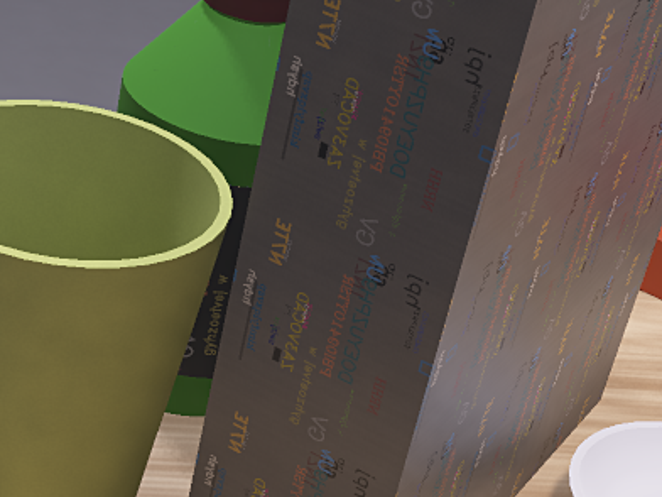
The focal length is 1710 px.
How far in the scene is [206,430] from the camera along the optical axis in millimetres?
431

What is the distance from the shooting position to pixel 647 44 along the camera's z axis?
44.0cm

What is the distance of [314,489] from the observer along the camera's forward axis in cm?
42.0

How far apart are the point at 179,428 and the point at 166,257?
0.461ft

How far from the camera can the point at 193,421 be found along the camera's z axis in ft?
1.744

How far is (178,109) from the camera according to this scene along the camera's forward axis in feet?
1.603

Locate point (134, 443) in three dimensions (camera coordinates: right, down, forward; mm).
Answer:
(-50, 50, 435)

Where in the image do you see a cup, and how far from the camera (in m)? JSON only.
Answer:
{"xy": [43, 337], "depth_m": 0.397}

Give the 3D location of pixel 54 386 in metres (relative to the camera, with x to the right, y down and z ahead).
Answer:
(-0.066, 0.033, 0.407)

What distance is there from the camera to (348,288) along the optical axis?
1.291ft

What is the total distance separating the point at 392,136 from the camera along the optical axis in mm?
373

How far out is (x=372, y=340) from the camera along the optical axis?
0.395 metres
